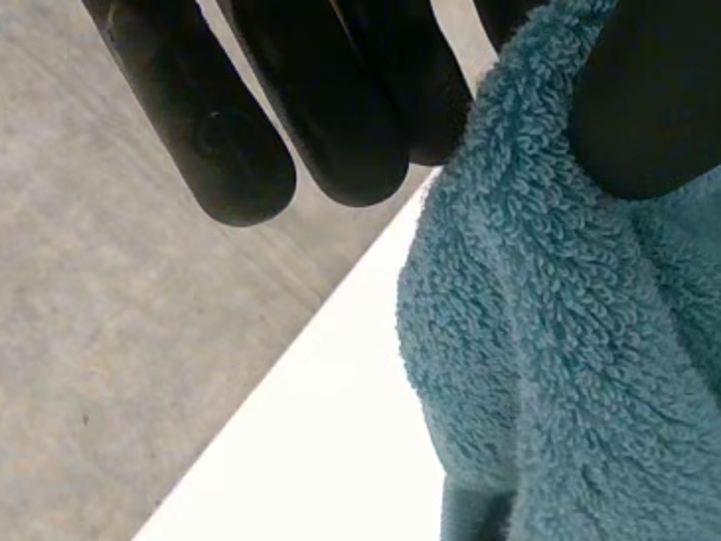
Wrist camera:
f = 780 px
In this image, the depth of point (10, 22) is roughly 678 millimetres.
In this image, the depth of point (212, 279) is roughly 748 millimetres.
In this image, the depth of point (439, 6) is roughly 838 millimetres.
In this image, the depth of point (101, 107) is roughly 707 millimetres.
In this image, the depth of point (119, 182) is roughly 715 millimetres.
